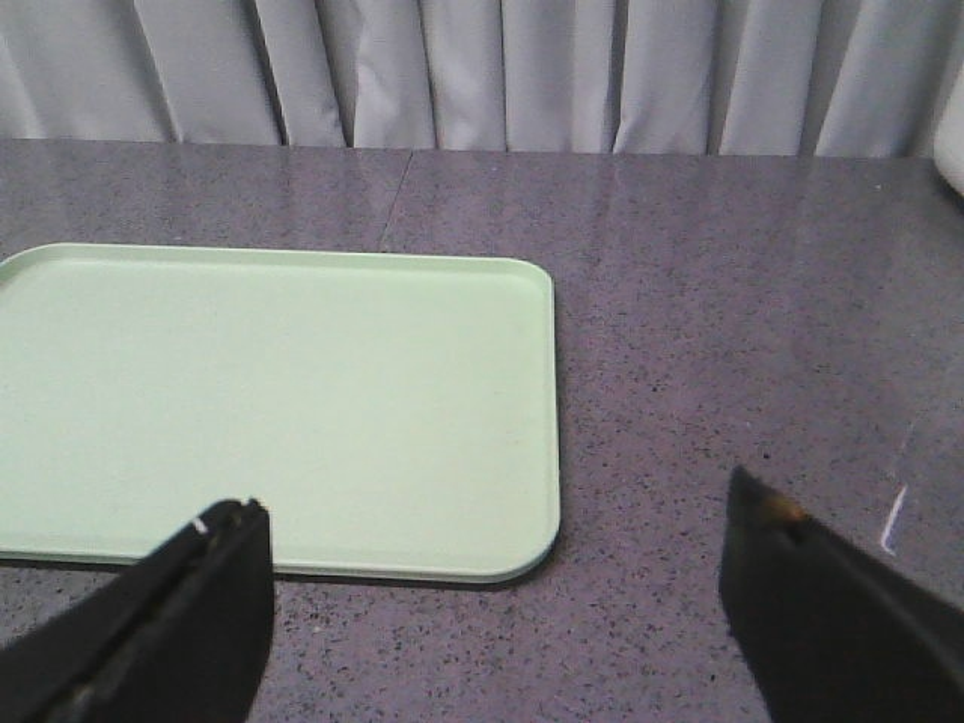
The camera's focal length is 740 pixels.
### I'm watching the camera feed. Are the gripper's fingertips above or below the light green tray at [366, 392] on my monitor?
below

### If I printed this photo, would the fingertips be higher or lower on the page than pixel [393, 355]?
lower

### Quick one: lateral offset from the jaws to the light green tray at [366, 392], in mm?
67 mm to the left

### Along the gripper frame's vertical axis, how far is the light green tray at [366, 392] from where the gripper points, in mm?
100 mm down

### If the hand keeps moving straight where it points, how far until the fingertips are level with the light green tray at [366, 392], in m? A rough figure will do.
0.28 m

